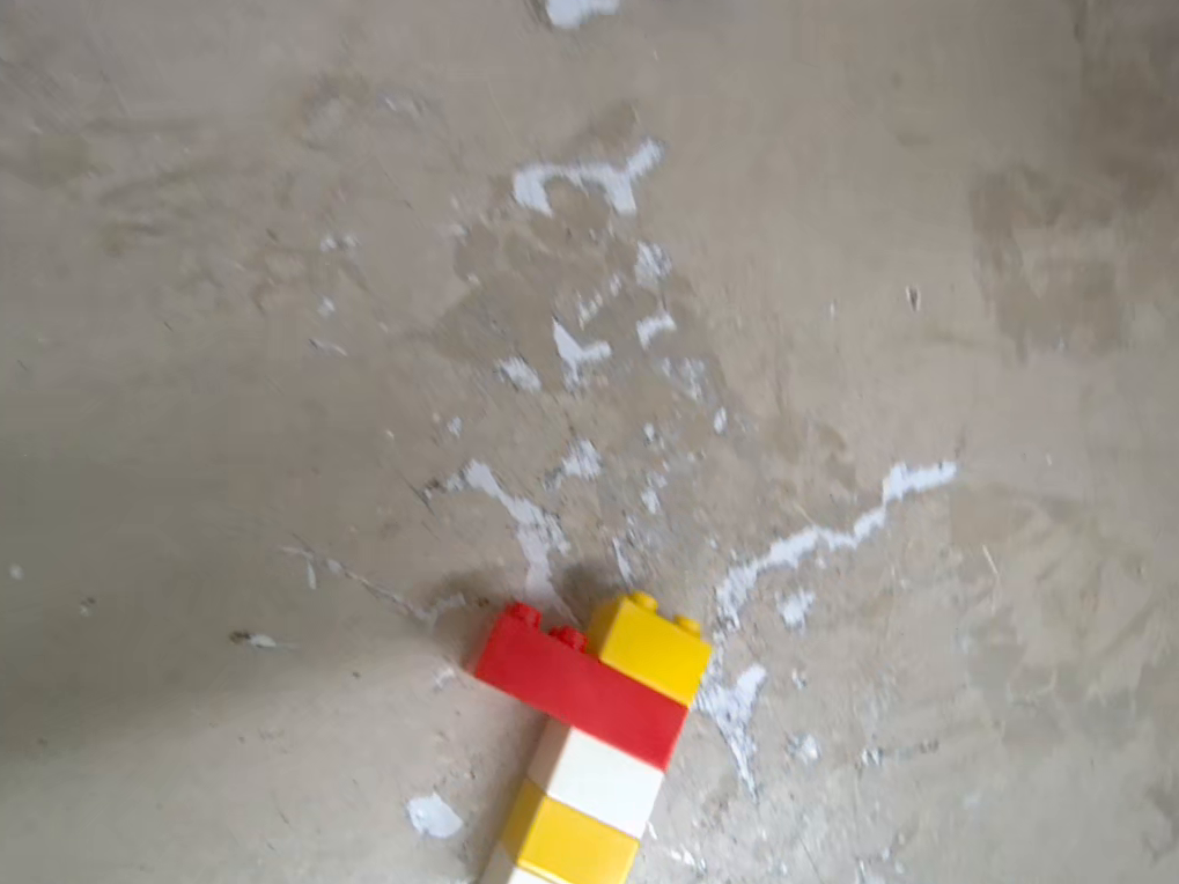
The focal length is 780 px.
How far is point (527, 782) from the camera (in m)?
0.239
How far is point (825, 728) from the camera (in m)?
0.280
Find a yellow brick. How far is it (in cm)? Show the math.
Pixel: (655, 652)
Endpoints: (598, 614), (703, 670)
Size in the image = sqrt((703 - 598)^2 + (670 - 614)^2) = 119 px
Physical size: about 3.6 cm
Distance = focal length * physical size / size in the image = 780 * 3.6 / 119 = 23.6 cm
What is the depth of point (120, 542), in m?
0.228
